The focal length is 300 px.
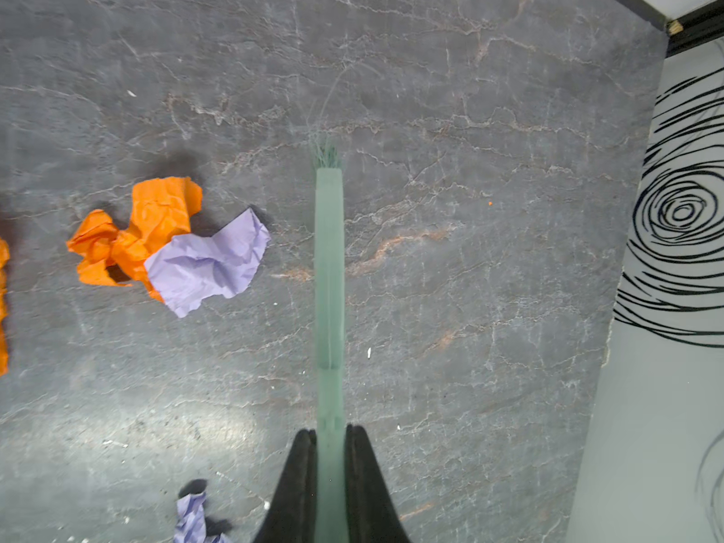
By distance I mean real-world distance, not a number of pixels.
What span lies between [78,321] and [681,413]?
0.626m

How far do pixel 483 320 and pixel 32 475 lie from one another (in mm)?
390

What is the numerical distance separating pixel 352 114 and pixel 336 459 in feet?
0.786

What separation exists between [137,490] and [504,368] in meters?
0.358

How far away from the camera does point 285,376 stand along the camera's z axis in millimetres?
250

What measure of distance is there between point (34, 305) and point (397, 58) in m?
0.320

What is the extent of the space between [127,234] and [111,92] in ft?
0.288

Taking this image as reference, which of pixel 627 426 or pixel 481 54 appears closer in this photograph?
pixel 481 54

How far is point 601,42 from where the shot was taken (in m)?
0.363

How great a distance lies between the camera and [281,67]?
22.3 cm

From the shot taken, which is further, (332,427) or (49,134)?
(49,134)

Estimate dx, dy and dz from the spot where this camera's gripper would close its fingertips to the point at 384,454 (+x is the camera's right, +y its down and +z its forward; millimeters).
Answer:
(32, 117, 207)

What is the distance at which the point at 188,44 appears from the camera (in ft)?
0.642

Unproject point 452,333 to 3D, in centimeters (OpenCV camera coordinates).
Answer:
(8.9, 5.9, 32.0)

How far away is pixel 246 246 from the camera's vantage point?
217 millimetres

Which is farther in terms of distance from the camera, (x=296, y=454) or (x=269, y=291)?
(x=269, y=291)

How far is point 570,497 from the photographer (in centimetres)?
43.2

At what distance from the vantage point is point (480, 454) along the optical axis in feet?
1.164

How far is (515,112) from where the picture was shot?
0.323m

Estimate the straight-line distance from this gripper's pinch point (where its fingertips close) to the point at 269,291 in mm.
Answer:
161

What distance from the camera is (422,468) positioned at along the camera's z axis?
322mm

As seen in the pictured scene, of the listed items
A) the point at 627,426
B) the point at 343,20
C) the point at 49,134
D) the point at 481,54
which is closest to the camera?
the point at 49,134

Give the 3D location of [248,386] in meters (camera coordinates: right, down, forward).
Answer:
(-0.093, 0.087, 0.238)

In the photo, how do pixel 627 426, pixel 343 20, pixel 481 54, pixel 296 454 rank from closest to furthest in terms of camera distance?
pixel 296 454 < pixel 343 20 < pixel 481 54 < pixel 627 426

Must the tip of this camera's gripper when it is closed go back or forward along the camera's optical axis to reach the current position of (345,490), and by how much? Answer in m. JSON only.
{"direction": "back", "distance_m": 0.019}

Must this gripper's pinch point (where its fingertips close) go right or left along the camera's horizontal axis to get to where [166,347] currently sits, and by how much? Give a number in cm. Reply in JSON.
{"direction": "left", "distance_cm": 13.3}

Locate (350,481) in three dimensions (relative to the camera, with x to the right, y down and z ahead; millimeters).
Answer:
(-3, 47, 72)
